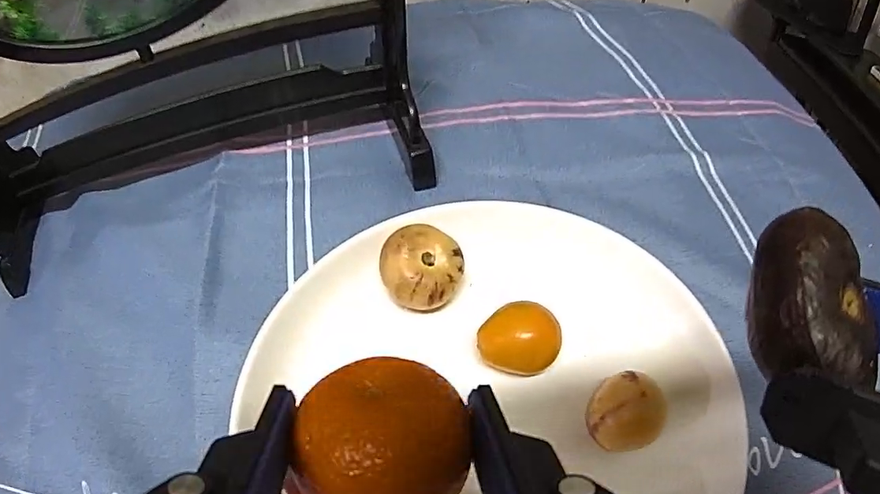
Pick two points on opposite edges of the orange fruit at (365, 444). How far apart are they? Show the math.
Physical size ≈ 4.1 cm
Edges: (293, 440), (470, 450)
Apparent size = sqrt((470 - 293)^2 + (450 - 440)^2) = 177 px
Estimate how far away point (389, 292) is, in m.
0.27
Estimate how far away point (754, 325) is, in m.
0.08
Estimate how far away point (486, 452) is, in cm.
9.6
